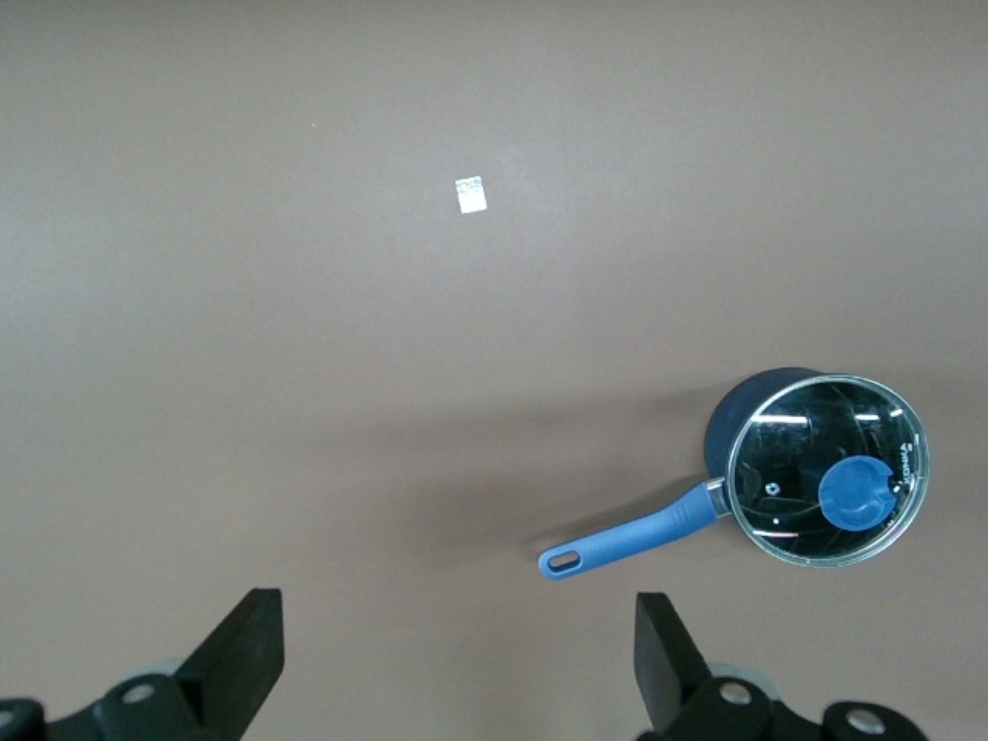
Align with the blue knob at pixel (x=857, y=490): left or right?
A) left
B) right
B) right
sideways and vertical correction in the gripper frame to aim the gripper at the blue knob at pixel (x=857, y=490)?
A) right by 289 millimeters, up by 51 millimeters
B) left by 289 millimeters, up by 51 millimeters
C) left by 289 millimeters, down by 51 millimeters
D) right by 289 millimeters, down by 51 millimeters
D) right by 289 millimeters, down by 51 millimeters
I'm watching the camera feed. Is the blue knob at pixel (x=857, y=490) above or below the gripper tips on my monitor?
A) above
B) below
A) above
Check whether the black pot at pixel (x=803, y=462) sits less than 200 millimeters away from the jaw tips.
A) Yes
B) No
B) No
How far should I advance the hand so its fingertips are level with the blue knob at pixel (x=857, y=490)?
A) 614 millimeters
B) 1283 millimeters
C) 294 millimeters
C) 294 millimeters
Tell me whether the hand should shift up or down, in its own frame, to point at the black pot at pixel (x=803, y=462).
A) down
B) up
A) down
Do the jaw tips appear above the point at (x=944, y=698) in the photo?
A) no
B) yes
B) yes
